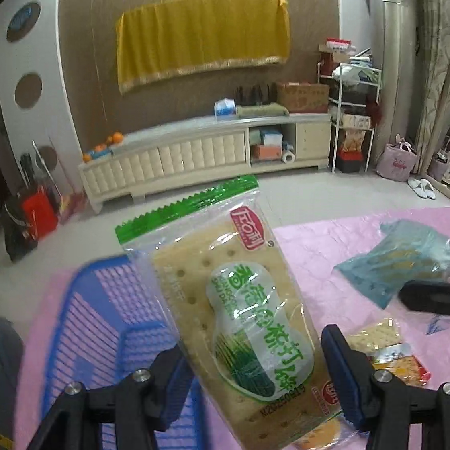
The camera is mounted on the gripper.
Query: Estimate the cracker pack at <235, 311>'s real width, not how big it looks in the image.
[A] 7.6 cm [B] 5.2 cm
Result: [B] 5.2 cm
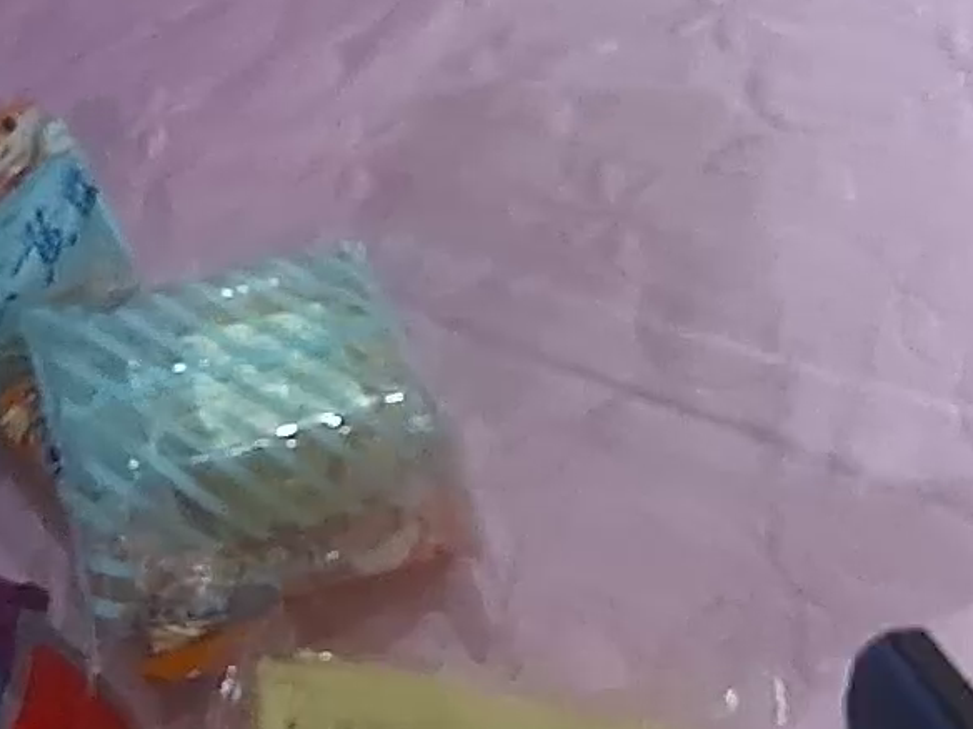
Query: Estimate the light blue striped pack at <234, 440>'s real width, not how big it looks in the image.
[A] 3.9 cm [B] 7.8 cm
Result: [B] 7.8 cm
